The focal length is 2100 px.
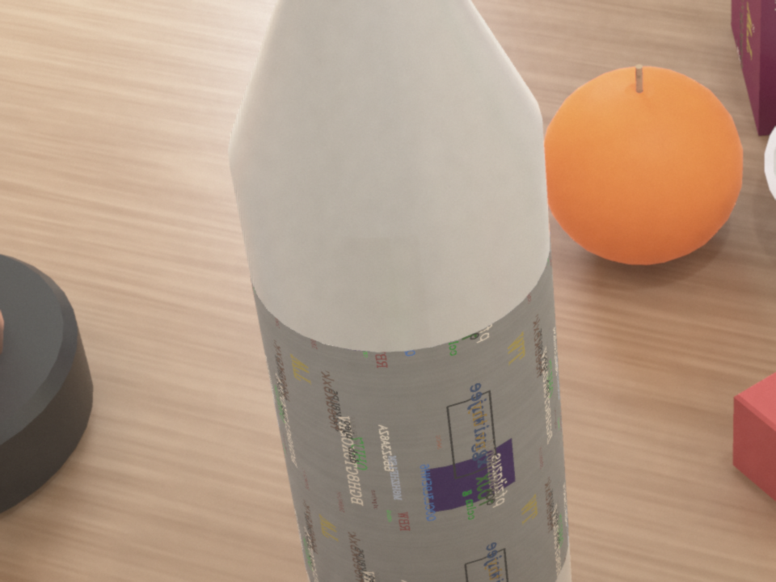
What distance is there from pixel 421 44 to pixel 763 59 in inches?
12.84

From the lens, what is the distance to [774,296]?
722 mm

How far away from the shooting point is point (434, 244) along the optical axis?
0.48 m

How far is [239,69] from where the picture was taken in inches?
33.62

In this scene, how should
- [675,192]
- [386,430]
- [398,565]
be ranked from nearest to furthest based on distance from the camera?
1. [386,430]
2. [398,565]
3. [675,192]

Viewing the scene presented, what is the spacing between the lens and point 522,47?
2.776 ft

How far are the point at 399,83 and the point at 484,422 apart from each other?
9.9 centimetres

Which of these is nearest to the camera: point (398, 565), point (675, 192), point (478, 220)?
point (478, 220)

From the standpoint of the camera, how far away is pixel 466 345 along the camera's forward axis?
1.654 ft

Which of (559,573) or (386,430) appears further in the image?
(559,573)

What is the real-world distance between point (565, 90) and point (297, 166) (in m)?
0.36

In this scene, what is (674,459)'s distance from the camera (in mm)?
670

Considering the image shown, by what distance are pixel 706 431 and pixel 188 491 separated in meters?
0.17

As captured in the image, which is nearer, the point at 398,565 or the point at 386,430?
the point at 386,430

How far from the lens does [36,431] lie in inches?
26.44

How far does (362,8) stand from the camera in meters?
0.46

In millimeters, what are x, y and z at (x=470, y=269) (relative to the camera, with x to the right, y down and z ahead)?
(19, -5, 490)

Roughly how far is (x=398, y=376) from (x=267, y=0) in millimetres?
413

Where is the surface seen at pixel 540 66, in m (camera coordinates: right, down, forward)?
(0.061, -0.089, 0.835)

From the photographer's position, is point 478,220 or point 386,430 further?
point 386,430

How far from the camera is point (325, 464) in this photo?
1.764ft

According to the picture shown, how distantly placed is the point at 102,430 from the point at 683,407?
0.635 feet

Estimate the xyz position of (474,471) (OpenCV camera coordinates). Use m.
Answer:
(0.022, 0.046, 0.532)
